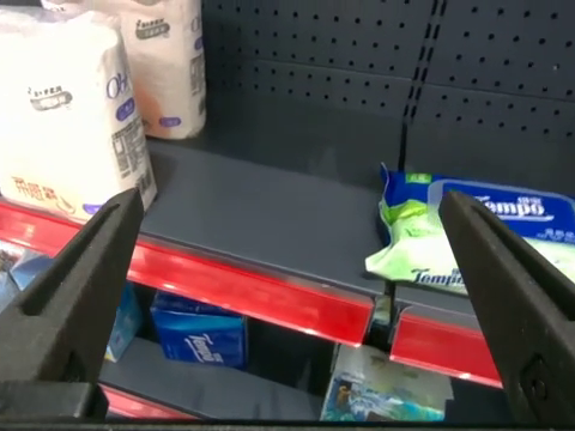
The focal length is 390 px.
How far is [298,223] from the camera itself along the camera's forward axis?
14.34 inches

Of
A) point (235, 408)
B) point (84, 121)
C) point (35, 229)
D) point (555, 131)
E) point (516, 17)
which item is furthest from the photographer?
point (235, 408)

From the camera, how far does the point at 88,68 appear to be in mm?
240

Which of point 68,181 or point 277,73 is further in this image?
point 277,73

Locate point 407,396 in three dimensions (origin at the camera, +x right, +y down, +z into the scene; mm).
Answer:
(141, 214, 473)

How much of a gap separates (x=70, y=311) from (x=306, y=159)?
1.244ft

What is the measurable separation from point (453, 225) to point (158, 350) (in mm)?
690

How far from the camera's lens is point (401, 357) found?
0.306 m

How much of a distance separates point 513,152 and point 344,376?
1.094 feet

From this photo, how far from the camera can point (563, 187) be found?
43.3cm

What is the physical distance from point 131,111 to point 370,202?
9.21 inches

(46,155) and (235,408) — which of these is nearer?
(46,155)

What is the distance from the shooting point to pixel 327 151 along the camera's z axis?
0.457 meters

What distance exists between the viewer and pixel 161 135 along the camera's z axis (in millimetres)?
448

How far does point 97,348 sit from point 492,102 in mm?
521

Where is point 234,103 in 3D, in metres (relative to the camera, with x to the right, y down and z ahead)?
(-0.073, -0.152, 0.531)

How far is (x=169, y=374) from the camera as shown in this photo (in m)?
0.673

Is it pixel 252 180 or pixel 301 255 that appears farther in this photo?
pixel 252 180

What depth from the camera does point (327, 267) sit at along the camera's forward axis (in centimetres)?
32.5

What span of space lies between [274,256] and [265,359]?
1.434ft

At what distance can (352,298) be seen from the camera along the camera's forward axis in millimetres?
305

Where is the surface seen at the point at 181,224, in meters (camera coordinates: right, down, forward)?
(-0.097, 0.008, 0.353)

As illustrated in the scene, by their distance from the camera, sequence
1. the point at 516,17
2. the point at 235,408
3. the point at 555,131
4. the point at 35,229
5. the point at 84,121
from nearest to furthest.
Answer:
1. the point at 84,121
2. the point at 35,229
3. the point at 516,17
4. the point at 555,131
5. the point at 235,408
